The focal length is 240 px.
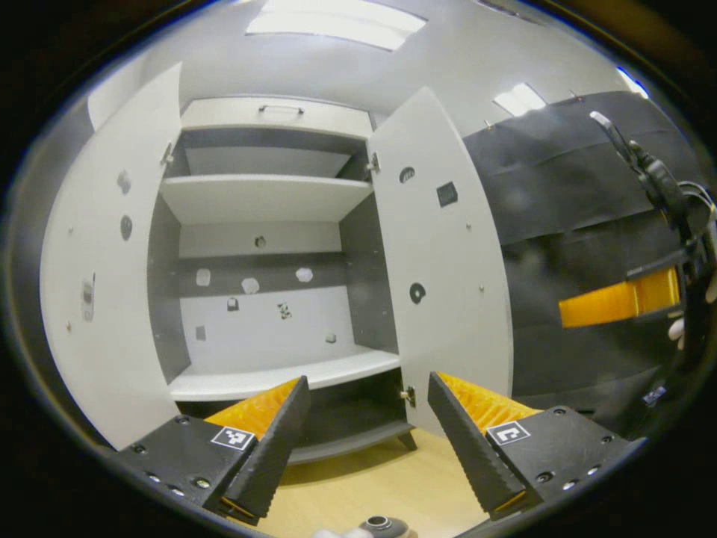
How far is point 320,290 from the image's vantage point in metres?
0.67

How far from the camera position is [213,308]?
52.8 centimetres

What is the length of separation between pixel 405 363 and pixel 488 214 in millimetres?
340

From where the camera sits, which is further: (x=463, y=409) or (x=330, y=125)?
(x=330, y=125)

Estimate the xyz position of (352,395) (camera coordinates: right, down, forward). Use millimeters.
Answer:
(-21, 426, 618)

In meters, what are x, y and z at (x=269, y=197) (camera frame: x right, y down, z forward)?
(-0.205, -0.185, 0.498)

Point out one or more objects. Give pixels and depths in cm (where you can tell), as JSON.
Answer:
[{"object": "grey bottle", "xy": [382, 525]}, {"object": "wooden table", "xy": [370, 485]}, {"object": "cabinet", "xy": [267, 300], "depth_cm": 59.9}]

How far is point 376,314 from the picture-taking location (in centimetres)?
54.3

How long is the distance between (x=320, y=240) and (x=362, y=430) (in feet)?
1.96

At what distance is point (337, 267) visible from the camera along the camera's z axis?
0.71 metres

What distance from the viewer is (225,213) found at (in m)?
0.53

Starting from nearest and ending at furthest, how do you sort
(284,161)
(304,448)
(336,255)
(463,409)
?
(463,409) → (304,448) → (284,161) → (336,255)

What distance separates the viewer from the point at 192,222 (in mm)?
526

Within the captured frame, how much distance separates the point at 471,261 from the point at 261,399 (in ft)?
0.95

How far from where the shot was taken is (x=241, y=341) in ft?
1.78

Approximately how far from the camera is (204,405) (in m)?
0.42

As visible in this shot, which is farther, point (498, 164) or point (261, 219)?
point (498, 164)

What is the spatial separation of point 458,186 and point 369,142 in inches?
12.75
